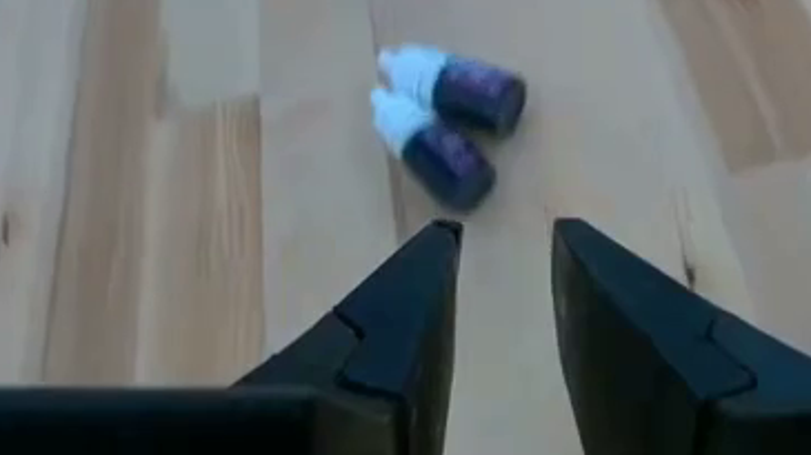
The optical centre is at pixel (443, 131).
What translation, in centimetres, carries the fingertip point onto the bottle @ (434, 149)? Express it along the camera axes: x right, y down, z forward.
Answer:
(-1.2, -1.4, 9.6)
